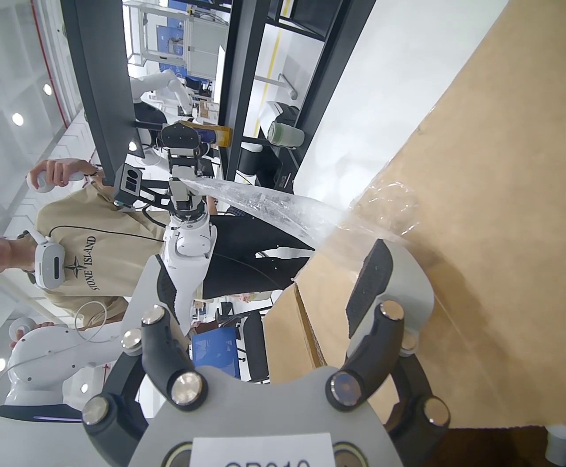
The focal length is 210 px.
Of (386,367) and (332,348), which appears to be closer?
(386,367)

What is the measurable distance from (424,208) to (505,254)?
0.109 ft

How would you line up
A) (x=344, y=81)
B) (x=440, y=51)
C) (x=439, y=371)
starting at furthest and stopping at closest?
(x=344, y=81)
(x=440, y=51)
(x=439, y=371)

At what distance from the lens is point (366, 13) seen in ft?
1.937

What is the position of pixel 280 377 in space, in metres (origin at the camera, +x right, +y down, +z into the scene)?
(0.000, 0.156, 0.224)

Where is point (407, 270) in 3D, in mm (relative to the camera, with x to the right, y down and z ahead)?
(49, 16, 81)

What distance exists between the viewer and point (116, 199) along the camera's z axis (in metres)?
0.344

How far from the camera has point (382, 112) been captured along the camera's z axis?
0.309 m

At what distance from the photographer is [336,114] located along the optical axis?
16.09 inches

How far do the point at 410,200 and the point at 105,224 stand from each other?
2.934 ft

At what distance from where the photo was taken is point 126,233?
701 millimetres

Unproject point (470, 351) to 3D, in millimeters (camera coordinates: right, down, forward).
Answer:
(71, 45, 75)

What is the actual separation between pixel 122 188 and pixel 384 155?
41.3cm

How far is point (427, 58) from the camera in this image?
0.242 m

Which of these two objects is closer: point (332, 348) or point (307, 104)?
point (332, 348)

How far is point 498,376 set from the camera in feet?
0.218

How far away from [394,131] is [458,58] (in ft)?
0.332

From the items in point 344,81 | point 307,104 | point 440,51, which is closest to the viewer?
point 440,51

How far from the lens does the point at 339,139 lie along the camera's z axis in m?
0.400

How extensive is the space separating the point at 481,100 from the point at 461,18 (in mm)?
254

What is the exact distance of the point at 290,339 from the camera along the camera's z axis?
206mm

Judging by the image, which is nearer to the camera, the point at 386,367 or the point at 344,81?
the point at 386,367

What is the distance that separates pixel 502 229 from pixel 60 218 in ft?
3.345
